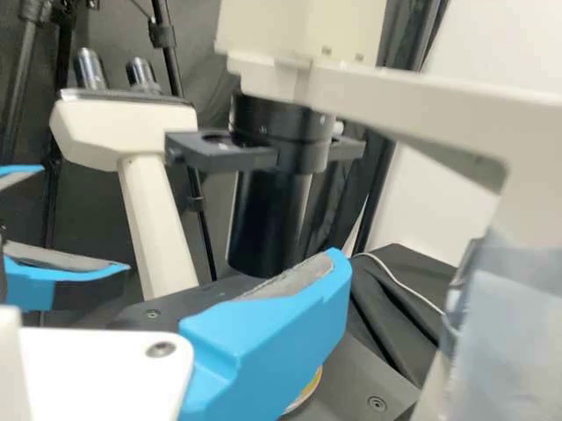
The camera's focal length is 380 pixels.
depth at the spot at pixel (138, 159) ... 39.5 cm
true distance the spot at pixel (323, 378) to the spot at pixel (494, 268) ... 20.2 cm
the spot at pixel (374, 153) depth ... 95.7 cm
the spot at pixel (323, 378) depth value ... 28.3 cm
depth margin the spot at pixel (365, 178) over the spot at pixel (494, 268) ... 87.3 cm
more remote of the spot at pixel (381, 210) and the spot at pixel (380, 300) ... the spot at pixel (381, 210)
